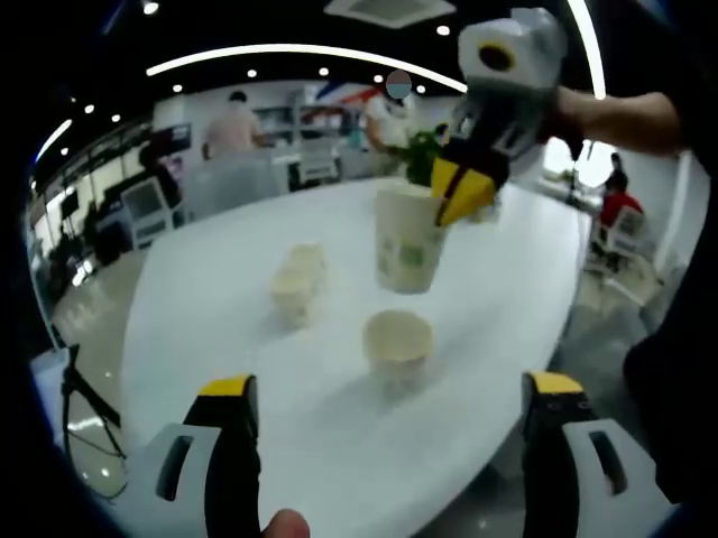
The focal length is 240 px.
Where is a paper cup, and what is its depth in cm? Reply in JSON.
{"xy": [410, 243], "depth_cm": 17.5}
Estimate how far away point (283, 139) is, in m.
4.106
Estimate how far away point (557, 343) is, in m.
0.346
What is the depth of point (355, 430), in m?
0.236
